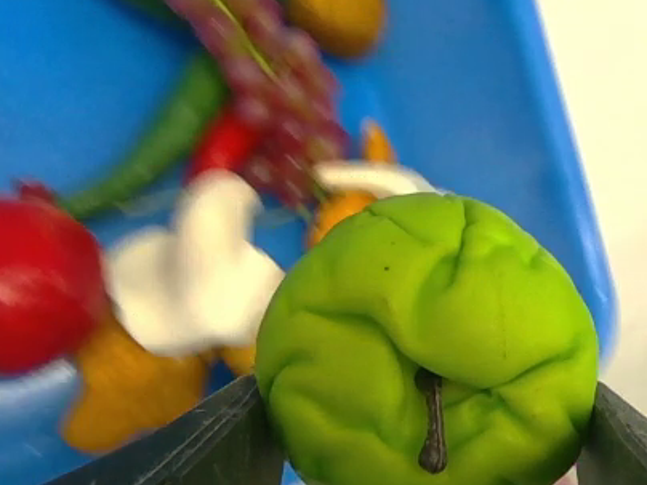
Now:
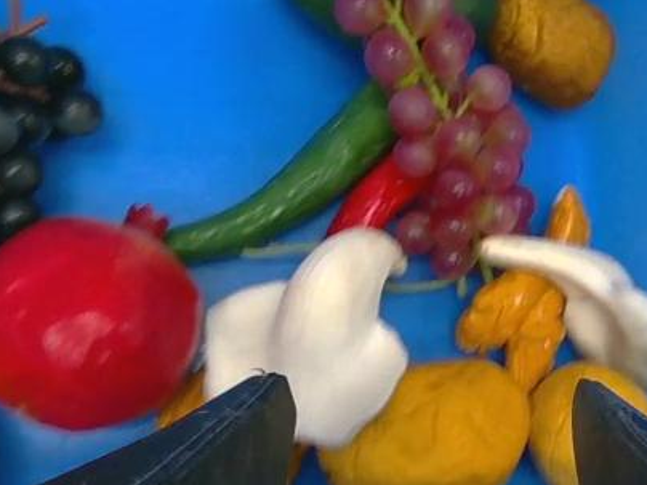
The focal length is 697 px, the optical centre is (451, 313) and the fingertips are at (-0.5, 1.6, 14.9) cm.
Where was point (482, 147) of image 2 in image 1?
[307, 99]
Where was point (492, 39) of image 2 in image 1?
[289, 8]
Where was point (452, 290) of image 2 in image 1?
[295, 216]
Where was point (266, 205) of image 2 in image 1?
[132, 165]
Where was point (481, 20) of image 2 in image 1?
out of view
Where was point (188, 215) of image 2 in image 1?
[58, 185]
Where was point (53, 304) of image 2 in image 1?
out of view
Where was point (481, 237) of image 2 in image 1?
[314, 167]
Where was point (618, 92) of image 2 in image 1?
[395, 43]
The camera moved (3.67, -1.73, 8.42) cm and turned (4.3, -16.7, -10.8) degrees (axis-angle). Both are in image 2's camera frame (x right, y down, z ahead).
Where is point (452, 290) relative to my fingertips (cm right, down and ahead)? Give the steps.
Match in image 1: (295, 216)
Lens distortion: small
Without the rotation = (295, 216) rotated by (-4.3, 16.7, 10.8) degrees = (516, 262)
Disparity in x = 516 - 452 = 64 px
Pixels from centre = 516 - 451 = 65 px
Depth = (focal length * move right - pixels from centre * move ahead) / disparity = (697 * 3.67 - 65 * 8.42) / 64 = (2557.99 - 547.3) / 64 = 2010.69 / 64 = 31.4 cm
Right of the camera = (x - centre x) * depth / focal length = (452 - 451) * 31.4 / 697 = 0.0 cm
Down from the camera = (y - centre y) * depth / focal length = (290 - 313) * 31.4 / 697 = -1.0 cm
Offset = (right, down, depth) - fingertips = (0.0, -1.0, 31.4) - (-0.5, 1.6, 14.9) = (0.5, -2.6, 16.5) cm
Between the fingers? no
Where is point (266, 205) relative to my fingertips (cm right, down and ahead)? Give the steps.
Match in image 1: (132, 165)
Lens distortion: small
Without the rotation = (132, 165) rotated by (-4.3, 16.7, 10.8) degrees = (381, 194)
Disparity in x = 381 - 266 = 115 px
Pixels from centre = 381 - 451 = -70 px
Depth = (focal length * move right - pixels from centre * move ahead) / disparity = (697 * 3.67 - (-70) * 8.42) / 115 = (2557.99 - (-589.4)) / 115 = 3147.39 / 115 = 27.4 cm
Right of the camera = (x - centre x) * depth / focal length = (266 - 451) * 27.4 / 697 = -7.3 cm
Down from the camera = (y - centre y) * depth / focal length = (205 - 313) * 27.4 / 697 = -4.2 cm
Offset = (right, down, depth) - fingertips = (-7.3, -4.2, 27.4) - (-0.5, 1.6, 14.9) = (-6.8, -5.8, 12.5) cm
Between the fingers? no
